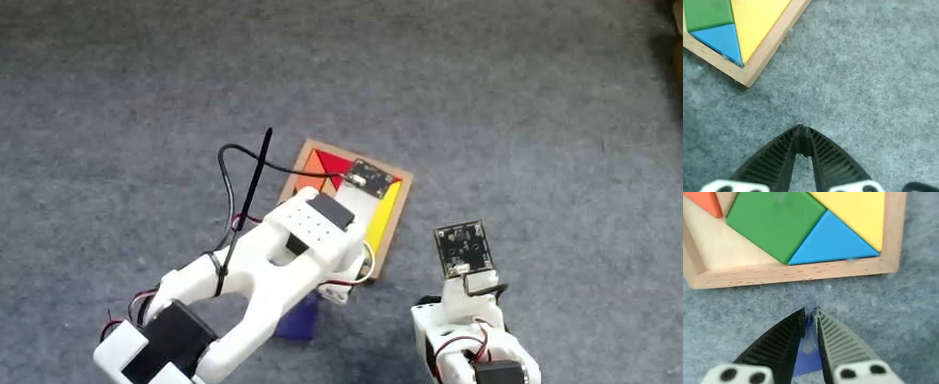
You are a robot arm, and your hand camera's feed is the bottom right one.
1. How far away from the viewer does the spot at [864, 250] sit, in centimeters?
9.0 centimeters
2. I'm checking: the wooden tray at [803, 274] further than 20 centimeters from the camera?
No
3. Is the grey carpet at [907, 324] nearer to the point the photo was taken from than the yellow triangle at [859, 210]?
No
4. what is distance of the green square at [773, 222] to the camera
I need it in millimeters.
87 millimeters
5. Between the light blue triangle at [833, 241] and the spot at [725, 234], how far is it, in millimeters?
58 millimeters
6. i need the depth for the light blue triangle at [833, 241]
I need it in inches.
3.5 inches
